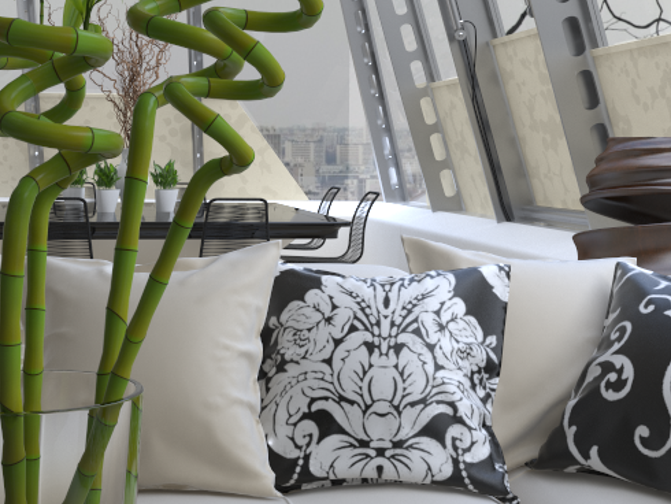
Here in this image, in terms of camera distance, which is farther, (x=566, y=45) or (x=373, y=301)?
(x=566, y=45)

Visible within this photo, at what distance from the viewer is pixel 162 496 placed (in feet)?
7.79

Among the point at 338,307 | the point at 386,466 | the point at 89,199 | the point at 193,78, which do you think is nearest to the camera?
the point at 193,78

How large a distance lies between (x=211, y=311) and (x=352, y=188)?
29.9 ft

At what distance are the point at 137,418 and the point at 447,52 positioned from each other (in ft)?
26.9

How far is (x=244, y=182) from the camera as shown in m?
11.5

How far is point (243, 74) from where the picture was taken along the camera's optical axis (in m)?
11.2

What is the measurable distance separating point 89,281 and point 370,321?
1.95 ft

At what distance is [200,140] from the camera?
37.5ft

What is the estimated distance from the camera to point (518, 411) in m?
2.66

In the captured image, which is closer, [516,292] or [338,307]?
[338,307]

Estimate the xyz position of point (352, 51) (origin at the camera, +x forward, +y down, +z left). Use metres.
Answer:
(10.84, -1.81, -0.15)

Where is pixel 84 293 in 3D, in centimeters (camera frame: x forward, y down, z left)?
(253, 9, 52)

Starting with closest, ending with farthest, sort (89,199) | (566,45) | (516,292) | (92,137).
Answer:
(92,137), (516,292), (566,45), (89,199)

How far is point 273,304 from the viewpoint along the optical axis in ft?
8.73

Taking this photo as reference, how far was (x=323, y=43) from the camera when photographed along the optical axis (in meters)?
11.1

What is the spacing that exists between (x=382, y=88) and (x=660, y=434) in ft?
29.2

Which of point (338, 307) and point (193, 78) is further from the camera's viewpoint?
point (338, 307)

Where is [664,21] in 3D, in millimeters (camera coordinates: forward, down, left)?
(5722, -1093, -1560)

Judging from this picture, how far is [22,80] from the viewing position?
94 centimetres

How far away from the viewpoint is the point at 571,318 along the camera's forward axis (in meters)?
2.75

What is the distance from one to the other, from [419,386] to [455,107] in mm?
6728

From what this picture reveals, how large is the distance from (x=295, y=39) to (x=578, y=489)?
8.99m
